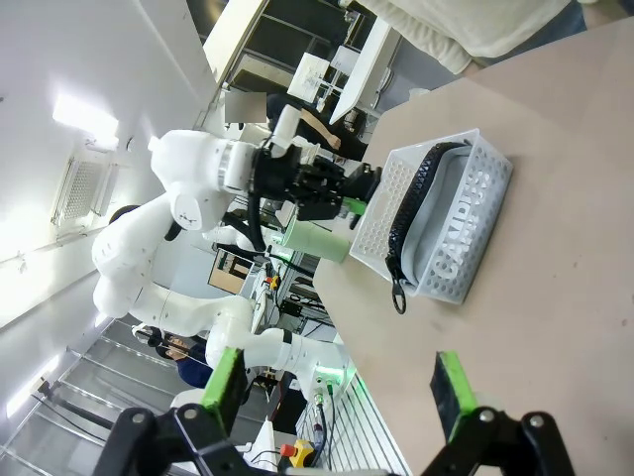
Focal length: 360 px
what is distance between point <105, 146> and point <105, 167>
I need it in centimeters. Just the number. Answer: 27.1
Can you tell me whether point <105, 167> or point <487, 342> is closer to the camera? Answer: point <487, 342>
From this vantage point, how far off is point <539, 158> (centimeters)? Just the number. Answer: 34.8
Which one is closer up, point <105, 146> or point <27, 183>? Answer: point <27, 183>
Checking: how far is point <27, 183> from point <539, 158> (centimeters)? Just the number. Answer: 289.3
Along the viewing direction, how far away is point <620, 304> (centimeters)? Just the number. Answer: 20.6
